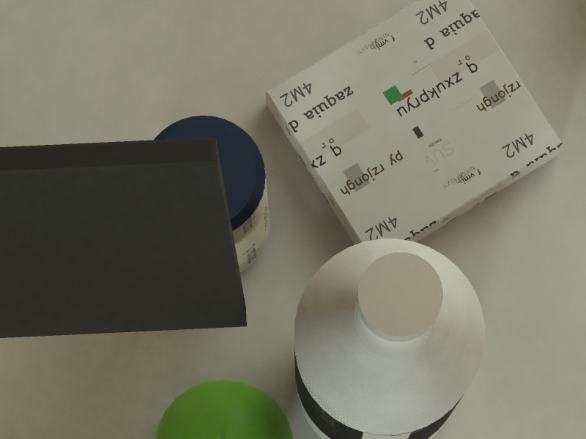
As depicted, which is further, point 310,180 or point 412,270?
point 310,180

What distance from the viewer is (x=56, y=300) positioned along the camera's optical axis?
0.97 meters

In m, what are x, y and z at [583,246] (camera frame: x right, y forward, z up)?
(0.138, 1.194, -0.013)

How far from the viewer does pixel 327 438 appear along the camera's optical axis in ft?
3.79

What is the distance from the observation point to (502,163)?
46.15 inches

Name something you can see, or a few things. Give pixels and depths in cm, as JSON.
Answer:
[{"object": "bottle", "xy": [386, 342], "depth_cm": 91.2}]

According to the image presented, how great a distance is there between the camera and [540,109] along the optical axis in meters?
1.18

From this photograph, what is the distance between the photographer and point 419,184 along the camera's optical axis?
117.1cm

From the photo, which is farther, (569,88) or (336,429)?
(569,88)

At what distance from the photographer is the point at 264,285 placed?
119.2 cm

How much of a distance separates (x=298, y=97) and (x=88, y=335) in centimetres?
15.0

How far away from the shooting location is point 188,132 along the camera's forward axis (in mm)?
1067

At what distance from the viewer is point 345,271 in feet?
3.22

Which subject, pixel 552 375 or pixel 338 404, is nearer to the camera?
pixel 338 404

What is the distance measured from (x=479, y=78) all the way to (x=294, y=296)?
0.14 meters

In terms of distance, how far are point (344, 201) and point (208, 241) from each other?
12.92 inches

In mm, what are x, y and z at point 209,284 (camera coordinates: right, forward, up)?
(-31, 950, -25)

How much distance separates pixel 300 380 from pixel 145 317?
0.07 m
